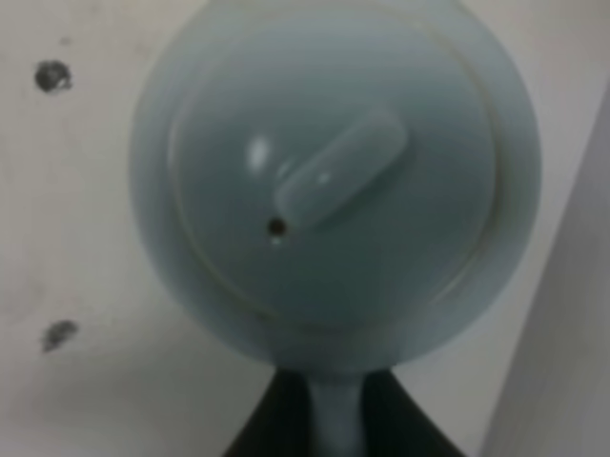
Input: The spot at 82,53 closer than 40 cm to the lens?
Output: Yes
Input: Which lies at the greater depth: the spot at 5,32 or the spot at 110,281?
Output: Probably the spot at 110,281.
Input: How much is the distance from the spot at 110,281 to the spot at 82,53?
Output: It's about 7.5 cm.
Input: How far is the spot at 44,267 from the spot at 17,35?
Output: Estimated: 7.1 cm.
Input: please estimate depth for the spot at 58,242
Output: 19.0 cm from the camera.
